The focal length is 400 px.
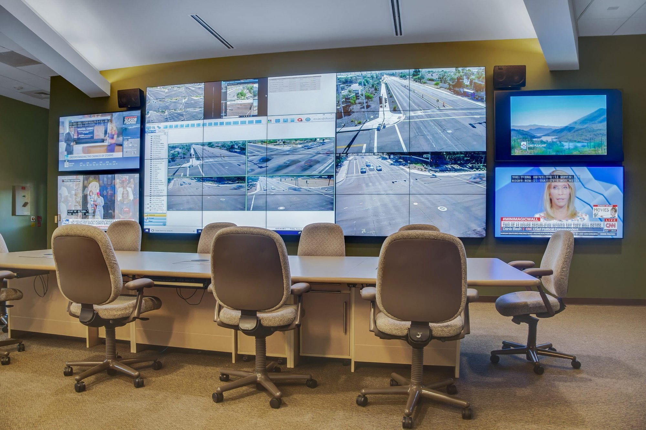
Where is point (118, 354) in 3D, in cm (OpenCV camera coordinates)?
(-165, 113, 320)

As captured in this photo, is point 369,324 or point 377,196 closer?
point 369,324

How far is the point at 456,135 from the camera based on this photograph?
5.07m

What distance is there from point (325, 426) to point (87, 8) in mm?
5259

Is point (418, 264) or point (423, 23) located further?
point (423, 23)

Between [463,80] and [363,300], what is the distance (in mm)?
3596

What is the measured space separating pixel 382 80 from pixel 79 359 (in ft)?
14.9

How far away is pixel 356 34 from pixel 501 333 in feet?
13.0

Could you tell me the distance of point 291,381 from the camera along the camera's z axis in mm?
2637

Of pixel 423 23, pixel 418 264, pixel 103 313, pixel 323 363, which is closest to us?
pixel 418 264

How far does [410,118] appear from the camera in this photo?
5.18 m

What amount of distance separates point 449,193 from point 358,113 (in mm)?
1586

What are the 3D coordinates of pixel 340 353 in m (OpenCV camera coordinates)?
(0.13, 1.03, 2.95)

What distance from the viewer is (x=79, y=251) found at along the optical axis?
242 cm

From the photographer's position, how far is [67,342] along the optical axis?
3518 millimetres

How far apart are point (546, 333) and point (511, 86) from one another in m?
3.07

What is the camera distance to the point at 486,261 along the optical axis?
3344 mm

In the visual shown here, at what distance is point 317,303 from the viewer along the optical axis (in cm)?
300

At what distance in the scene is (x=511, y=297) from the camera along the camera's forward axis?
302 cm

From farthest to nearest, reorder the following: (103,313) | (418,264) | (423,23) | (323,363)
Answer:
(423,23) > (323,363) > (103,313) > (418,264)

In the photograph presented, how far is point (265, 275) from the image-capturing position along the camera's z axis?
2205 millimetres

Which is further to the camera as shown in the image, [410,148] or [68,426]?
[410,148]

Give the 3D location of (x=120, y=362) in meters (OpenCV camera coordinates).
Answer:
(-1.39, 1.02, 2.73)
